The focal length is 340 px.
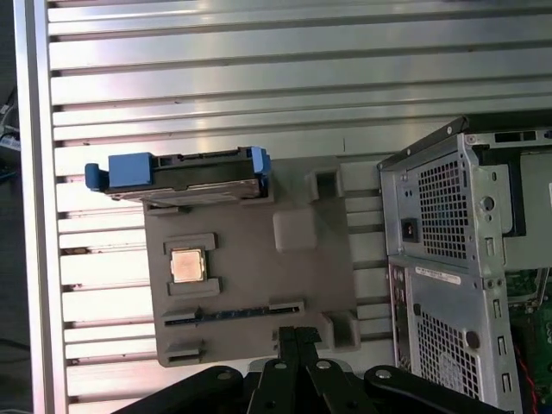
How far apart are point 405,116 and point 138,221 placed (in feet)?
1.05

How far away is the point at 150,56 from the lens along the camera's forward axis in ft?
1.25

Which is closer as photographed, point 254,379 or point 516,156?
point 254,379

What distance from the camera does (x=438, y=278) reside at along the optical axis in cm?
26.1

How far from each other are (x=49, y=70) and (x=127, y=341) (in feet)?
1.03

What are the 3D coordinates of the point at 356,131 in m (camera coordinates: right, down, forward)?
(0.092, -0.091, 0.384)

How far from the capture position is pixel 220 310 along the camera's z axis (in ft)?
1.19

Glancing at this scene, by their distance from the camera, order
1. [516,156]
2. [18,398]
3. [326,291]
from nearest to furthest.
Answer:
[516,156], [326,291], [18,398]

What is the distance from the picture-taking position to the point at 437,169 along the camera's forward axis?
278 millimetres

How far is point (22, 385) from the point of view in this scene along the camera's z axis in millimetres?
1172

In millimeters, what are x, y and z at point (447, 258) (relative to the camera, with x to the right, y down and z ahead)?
(135, 36, 267)

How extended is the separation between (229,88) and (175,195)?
0.606 ft

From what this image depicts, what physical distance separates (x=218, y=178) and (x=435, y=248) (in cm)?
19.5

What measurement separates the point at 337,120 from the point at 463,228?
204 mm

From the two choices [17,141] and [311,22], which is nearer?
[311,22]

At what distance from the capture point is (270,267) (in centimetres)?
36.8

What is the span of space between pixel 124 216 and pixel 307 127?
0.738 feet

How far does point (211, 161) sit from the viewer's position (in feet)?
0.73

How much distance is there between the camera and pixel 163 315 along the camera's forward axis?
34.8 centimetres

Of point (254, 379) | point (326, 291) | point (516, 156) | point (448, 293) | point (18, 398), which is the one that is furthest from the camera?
point (18, 398)

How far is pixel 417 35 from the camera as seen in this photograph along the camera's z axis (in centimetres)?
39.0

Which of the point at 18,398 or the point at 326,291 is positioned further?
the point at 18,398

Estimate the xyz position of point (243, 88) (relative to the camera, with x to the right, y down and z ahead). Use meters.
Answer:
(-0.035, -0.139, 0.382)
